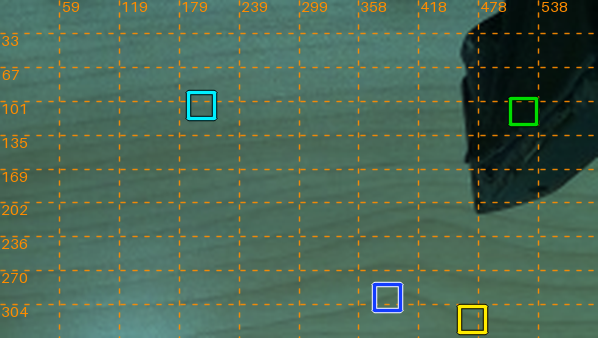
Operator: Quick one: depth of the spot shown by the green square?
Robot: 0.077 meters
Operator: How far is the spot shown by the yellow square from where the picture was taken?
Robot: 0.171 meters
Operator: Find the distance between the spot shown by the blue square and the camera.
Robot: 0.165 meters
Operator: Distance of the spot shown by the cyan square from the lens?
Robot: 0.131 meters
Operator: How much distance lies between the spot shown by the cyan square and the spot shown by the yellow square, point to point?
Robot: 0.097 meters
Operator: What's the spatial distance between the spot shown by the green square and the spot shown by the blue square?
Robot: 0.098 meters
